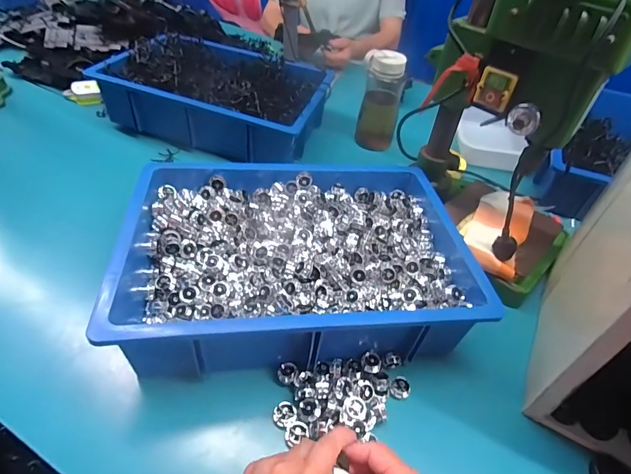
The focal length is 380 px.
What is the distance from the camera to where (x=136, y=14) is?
1023 mm

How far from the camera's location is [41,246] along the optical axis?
843 millimetres

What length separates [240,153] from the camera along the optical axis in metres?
0.782

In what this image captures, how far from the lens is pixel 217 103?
0.782 metres

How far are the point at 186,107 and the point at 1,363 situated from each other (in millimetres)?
517

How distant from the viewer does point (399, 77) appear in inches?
32.64

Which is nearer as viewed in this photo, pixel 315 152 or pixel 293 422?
pixel 293 422

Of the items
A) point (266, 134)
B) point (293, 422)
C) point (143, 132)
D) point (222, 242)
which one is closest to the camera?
point (293, 422)

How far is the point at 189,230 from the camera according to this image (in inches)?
21.64

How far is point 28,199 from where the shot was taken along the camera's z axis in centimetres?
81.3

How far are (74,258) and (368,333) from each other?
721mm

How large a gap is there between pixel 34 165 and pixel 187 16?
614mm

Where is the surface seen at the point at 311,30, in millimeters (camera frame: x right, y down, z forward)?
(-12, -665, 1222)

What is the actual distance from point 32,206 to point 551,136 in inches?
38.06

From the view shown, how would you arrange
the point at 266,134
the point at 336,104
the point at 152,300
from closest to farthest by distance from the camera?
the point at 152,300 → the point at 266,134 → the point at 336,104

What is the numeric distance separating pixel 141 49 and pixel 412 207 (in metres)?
0.710

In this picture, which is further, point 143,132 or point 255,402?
point 143,132

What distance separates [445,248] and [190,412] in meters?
0.407

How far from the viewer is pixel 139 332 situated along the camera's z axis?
0.372 meters

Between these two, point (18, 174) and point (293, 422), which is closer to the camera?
point (293, 422)

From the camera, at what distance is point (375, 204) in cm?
64.9

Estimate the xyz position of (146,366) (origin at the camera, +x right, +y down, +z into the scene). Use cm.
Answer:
(-19.3, 14.8, 43.8)

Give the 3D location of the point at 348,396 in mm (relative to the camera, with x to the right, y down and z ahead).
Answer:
(38, 182, 430)
